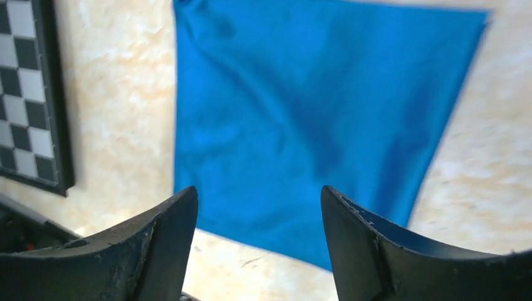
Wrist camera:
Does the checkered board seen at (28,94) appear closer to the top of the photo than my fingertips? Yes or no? Yes.
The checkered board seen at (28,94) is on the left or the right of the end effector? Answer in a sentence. To center on the checkered board seen at (28,94), the arm must translate left.
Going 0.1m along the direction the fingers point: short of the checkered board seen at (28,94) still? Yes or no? Yes
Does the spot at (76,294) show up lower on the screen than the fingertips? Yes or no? Yes.
